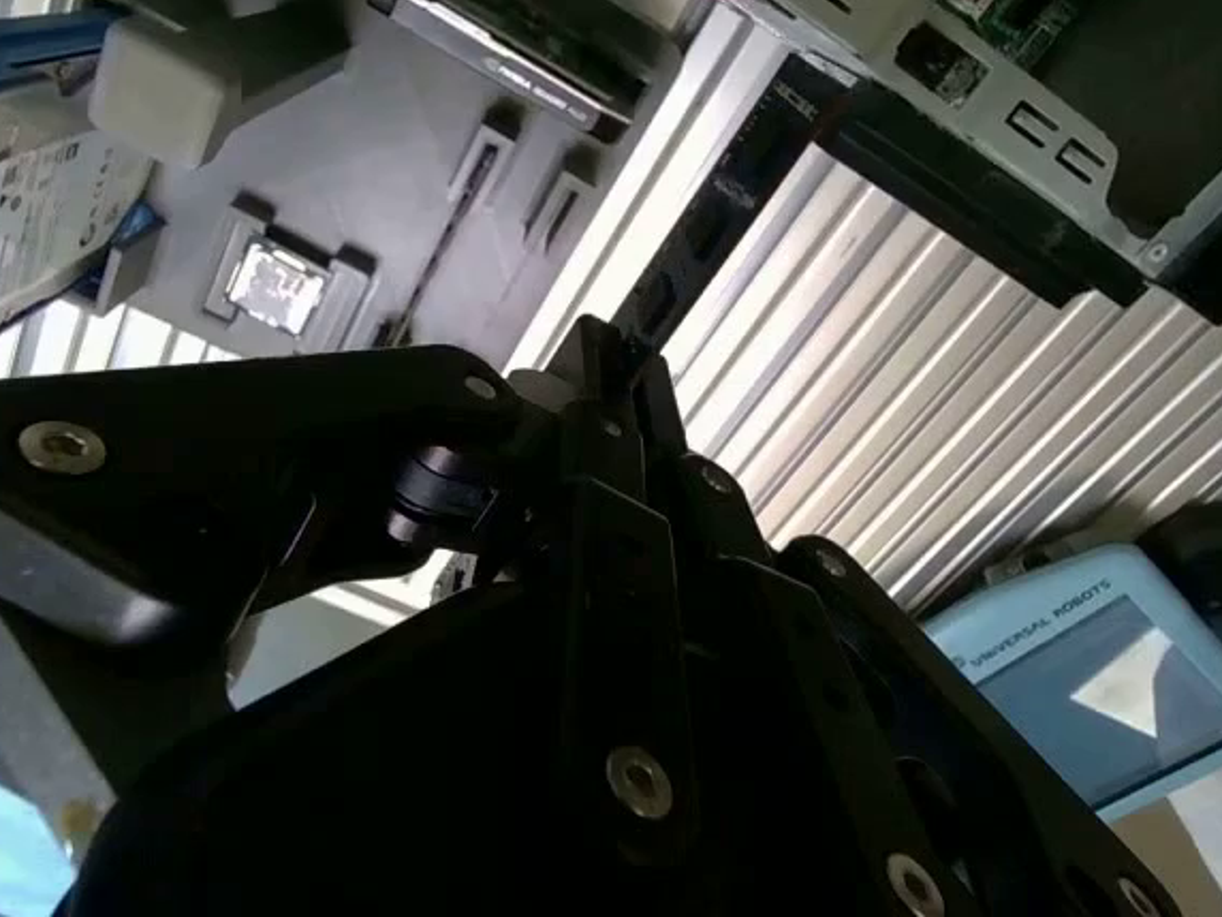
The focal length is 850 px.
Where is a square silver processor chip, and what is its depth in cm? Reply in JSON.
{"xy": [276, 287], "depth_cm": 36.3}
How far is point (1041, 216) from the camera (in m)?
0.21
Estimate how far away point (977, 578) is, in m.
0.46
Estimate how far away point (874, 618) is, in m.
0.11
